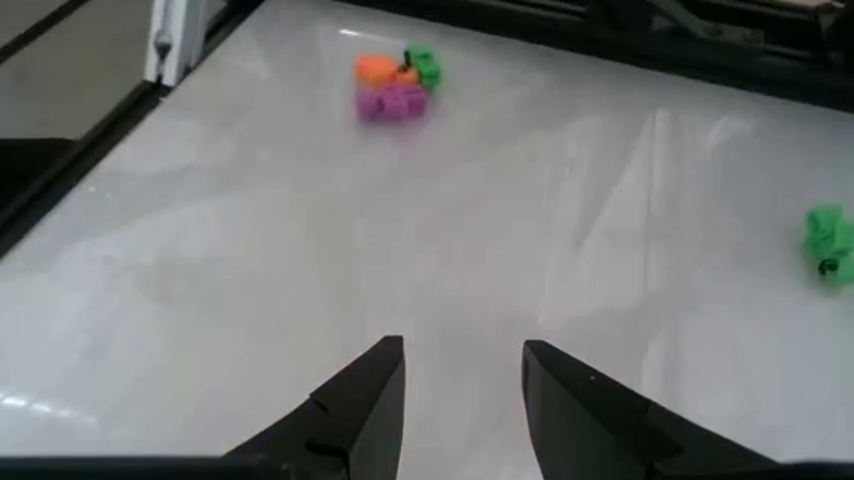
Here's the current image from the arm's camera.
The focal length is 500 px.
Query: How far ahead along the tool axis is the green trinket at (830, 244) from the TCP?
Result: 100 mm
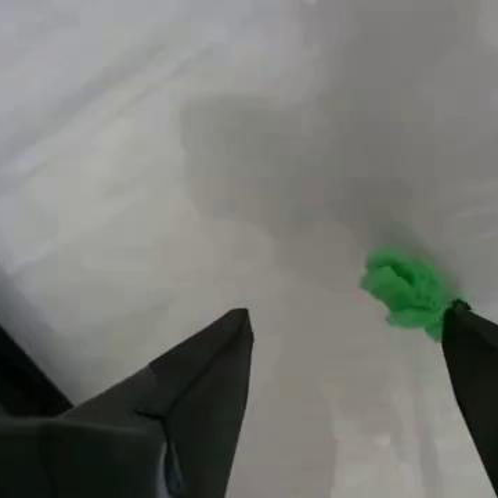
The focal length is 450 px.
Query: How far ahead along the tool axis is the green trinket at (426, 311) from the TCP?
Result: 12 mm
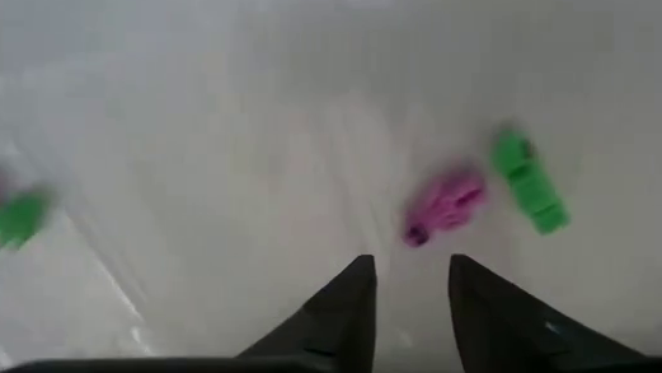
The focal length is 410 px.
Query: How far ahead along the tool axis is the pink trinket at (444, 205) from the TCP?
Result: 25 mm
